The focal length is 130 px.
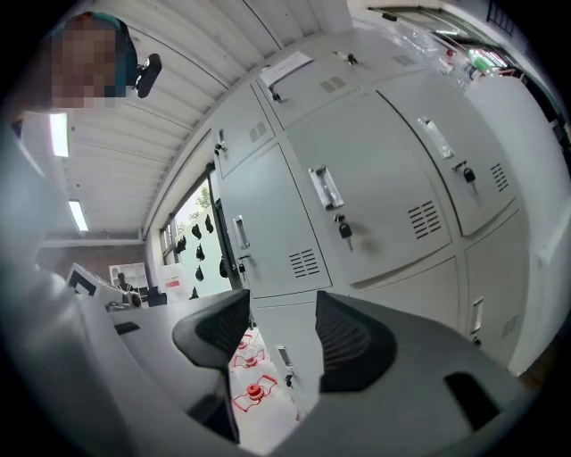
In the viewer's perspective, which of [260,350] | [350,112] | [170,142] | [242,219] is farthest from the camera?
[170,142]

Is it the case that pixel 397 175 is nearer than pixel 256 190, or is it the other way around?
pixel 397 175

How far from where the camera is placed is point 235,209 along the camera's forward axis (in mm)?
442

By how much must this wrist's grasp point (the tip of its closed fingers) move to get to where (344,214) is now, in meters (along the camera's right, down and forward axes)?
(0.136, -0.077, 0.168)

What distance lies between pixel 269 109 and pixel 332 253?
51.3cm

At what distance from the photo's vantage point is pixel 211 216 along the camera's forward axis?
1709mm

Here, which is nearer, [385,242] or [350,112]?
[385,242]

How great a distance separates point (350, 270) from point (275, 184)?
11.53 inches

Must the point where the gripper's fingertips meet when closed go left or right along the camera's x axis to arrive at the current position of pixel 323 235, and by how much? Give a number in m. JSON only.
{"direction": "right", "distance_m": 0.097}

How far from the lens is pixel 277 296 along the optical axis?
0.362 meters

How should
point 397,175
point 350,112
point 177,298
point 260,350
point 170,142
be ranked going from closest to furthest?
point 397,175
point 350,112
point 260,350
point 177,298
point 170,142

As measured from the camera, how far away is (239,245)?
1.415 feet

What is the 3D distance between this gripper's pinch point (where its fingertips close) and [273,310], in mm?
331

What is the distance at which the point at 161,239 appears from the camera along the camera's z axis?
2.726 meters

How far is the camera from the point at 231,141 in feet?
1.551

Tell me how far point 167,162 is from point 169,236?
1.829m

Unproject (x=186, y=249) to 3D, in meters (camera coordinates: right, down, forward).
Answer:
(-1.801, 0.434, 2.108)

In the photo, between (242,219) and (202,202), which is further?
(202,202)

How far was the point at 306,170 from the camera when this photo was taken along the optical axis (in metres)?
0.327

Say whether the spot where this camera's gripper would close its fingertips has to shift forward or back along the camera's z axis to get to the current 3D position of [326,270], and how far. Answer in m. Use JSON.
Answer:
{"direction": "forward", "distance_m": 0.196}

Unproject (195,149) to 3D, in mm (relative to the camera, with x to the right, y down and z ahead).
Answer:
(-1194, -1022, 1467)

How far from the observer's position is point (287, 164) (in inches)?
13.97

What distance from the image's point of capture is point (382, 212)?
24.1 centimetres

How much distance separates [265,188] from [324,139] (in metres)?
0.211

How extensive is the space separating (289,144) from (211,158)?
5.966ft

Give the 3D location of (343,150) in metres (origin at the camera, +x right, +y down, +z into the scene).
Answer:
(0.140, -0.179, 0.280)

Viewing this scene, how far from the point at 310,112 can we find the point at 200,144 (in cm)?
176.2
